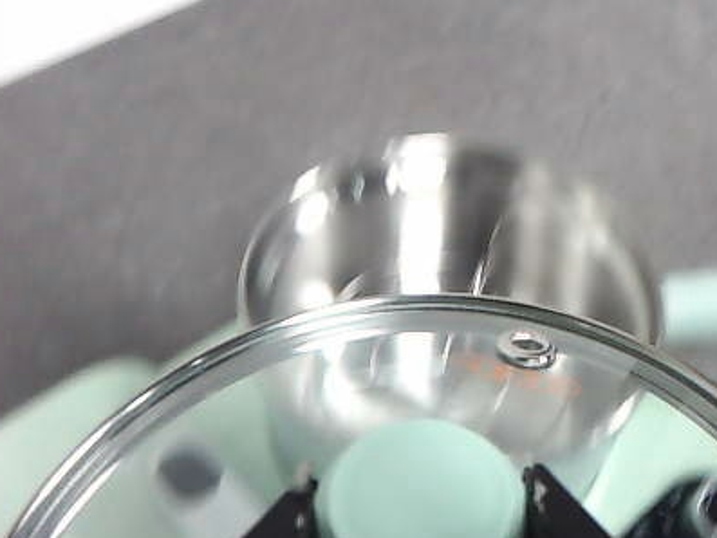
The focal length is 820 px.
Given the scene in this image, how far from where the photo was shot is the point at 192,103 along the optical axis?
0.580 metres

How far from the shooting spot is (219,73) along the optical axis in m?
0.602

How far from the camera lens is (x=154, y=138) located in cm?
55.9

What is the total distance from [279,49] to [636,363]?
19.33 inches

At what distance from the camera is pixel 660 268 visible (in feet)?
1.586

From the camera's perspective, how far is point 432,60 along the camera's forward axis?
60.9 cm

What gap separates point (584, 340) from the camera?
183mm

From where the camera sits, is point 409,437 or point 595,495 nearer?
point 409,437

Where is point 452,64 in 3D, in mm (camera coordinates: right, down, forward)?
(69, -150, 606)

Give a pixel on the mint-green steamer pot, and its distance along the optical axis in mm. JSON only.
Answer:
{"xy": [445, 255], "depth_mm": 361}

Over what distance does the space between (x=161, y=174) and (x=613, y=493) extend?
1.125 ft

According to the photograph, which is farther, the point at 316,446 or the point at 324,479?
the point at 316,446

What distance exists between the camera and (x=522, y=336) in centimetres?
18.7

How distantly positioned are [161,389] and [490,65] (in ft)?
1.577

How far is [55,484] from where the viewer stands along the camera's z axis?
16.6cm

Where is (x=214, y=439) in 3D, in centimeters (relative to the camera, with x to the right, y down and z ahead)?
(-3.2, 3.8, 18.2)

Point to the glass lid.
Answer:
(427, 484)

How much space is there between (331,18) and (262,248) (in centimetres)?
37.5
